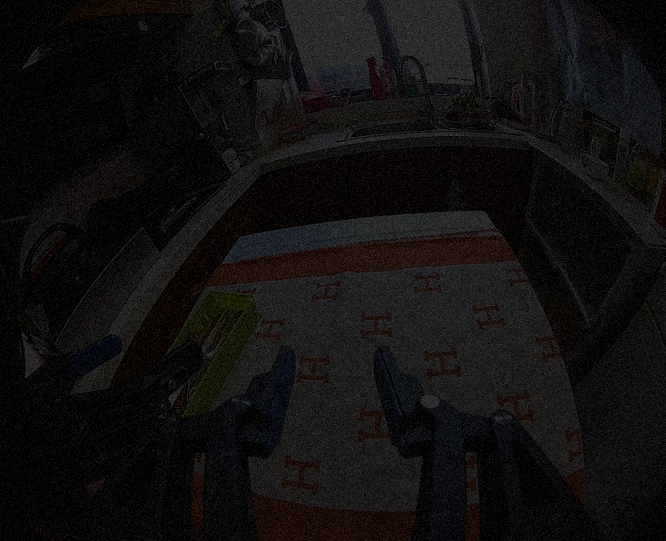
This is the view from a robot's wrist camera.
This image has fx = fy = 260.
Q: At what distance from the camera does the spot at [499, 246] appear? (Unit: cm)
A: 42.4 cm
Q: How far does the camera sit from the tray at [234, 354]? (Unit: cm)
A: 37.4 cm
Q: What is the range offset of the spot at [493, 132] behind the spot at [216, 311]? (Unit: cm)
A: 25.6 cm
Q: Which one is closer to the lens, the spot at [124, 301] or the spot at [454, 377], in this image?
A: the spot at [454, 377]
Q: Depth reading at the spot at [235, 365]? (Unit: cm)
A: 37.1 cm
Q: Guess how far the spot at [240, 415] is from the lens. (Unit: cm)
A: 7.3 cm
